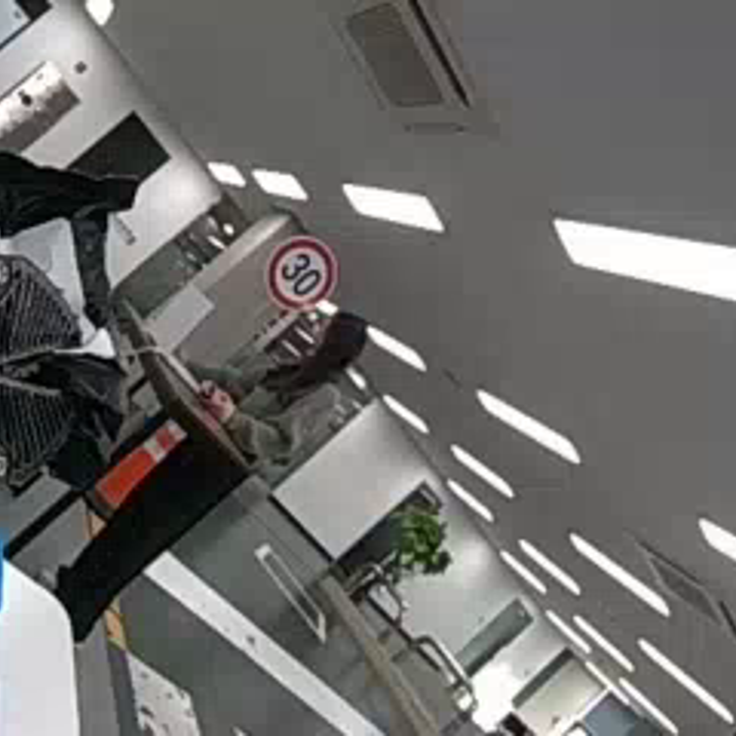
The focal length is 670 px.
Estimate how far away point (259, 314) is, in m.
6.278
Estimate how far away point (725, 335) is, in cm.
277.1
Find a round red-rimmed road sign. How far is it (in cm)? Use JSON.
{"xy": [305, 262], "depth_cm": 414.0}
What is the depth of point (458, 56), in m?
2.879
